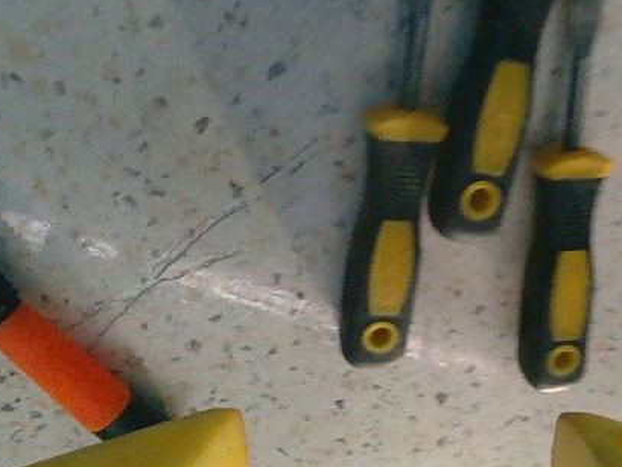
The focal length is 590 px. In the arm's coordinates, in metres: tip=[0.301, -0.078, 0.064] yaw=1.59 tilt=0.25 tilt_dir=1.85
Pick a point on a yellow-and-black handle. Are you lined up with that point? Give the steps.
Yellow-and-black handle: pixel (558, 280)
Spot straight below the gripper: (355, 312)
Offset right in the image ≈ 0.047 m
Offset up in the image ≈ 0.003 m
Image right, in the arm's axes = (cos(yaw), sin(yaw)) = (cos(1.59), sin(1.59)) = (-0.019, 1.000)
Image up, in the arm's axes = (-sin(yaw), cos(yaw)) = (-1.000, -0.019)
Move = offset right * image right + offset up * image up = 0.047 * (-0.019, 1.000) + 0.003 * (-1.000, -0.019) = (-0.004, 0.047) m
New position = tip + move = (0.301, -0.078) + (-0.004, 0.047) = (0.297, -0.031) m
Length of the move = sqrt((-0.004)^2 + 0.047^2) = 0.047 m
Lined up (within 0.02 m)? 0.047 >= 0.02, so no
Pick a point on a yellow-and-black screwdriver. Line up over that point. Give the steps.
Yellow-and-black screwdriver: pixel (568, 169)
Spot straight below the gripper: (355, 312)
Offset right in the image ≈ 0.048 m
Offset up in the image ≈ 0.028 m
Image right, in the arm's axes = (cos(yaw), sin(yaw)) = (cos(1.59), sin(1.59)) = (-0.019, 1.000)
Image up, in the arm's axes = (-sin(yaw), cos(yaw)) = (-1.000, -0.019)
Move = offset right * image right + offset up * image up = 0.048 * (-0.019, 1.000) + 0.028 * (-1.000, -0.019) = (-0.029, 0.047) m
New position = tip + move = (0.301, -0.078) + (-0.029, 0.047) = (0.272, -0.031) m
Length of the move = sqrt((-0.029)^2 + 0.047^2) = 0.055 m
Lined up before the move (within 0.02 m)? 0.055 >= 0.02, so no
